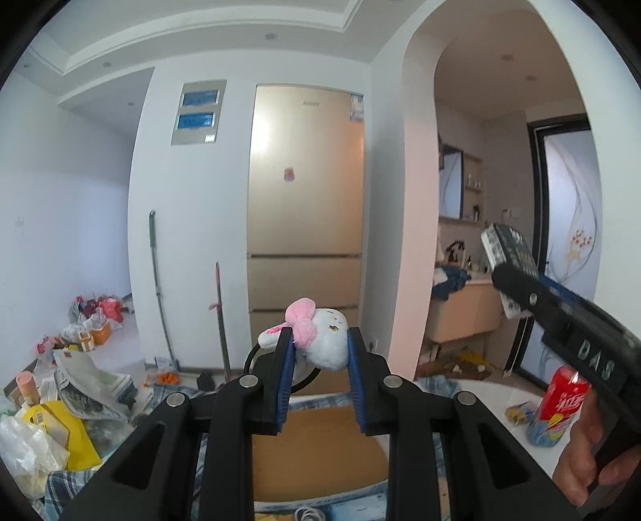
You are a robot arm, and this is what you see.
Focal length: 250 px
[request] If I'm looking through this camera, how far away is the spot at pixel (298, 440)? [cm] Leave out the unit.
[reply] 36.1
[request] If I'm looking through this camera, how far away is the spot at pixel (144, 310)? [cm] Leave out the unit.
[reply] 142.9
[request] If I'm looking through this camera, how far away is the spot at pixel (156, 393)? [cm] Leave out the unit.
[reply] 37.2
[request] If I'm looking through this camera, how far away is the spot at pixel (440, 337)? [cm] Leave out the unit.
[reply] 143.3
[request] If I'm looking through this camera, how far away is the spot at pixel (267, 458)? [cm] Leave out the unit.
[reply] 31.3
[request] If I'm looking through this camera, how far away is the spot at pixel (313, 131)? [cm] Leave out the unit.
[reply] 98.1
